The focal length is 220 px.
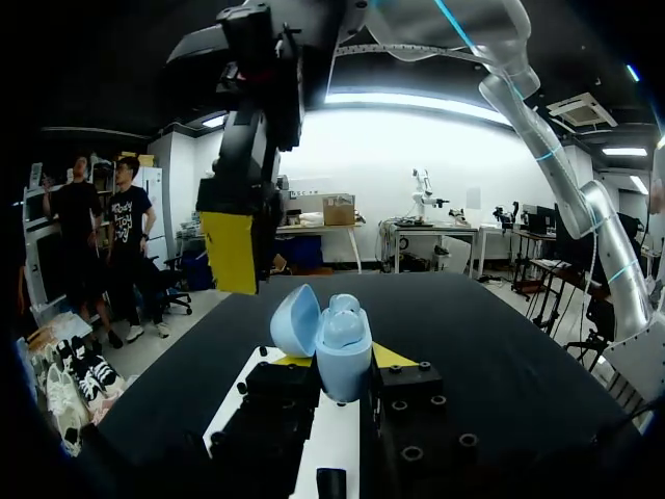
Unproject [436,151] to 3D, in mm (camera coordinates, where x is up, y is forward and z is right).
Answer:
(1626, 2742, 1311)

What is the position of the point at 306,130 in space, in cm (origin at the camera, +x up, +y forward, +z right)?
(194.1, 278.6, -61.5)

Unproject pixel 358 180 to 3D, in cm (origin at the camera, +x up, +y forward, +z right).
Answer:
(113.5, 291.0, 15.8)

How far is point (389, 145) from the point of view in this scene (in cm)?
277.9

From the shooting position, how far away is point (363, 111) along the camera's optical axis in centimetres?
268.9

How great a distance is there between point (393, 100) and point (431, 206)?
60.51 inches

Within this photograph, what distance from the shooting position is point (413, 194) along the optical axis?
8.902 feet

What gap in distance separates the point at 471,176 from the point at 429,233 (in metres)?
1.554

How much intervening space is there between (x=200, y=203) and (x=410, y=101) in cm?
319.7

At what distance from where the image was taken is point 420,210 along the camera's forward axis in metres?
2.594

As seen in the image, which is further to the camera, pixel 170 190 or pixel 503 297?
pixel 170 190

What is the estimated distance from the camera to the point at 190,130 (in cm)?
261.3

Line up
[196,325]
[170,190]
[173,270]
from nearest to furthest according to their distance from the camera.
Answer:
[196,325], [173,270], [170,190]

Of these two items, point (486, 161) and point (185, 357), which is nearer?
point (185, 357)

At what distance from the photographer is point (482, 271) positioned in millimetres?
2896

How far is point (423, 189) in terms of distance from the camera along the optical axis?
258.3 cm

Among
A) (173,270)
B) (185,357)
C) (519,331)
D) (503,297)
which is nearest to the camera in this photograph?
(185,357)

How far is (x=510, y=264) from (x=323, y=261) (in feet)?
10.250

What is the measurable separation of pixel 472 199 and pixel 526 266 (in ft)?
3.785

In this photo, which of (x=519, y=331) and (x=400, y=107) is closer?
(x=519, y=331)

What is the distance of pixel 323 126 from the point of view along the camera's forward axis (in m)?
2.763

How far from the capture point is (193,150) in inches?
113.16

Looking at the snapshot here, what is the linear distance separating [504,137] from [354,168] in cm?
272.5
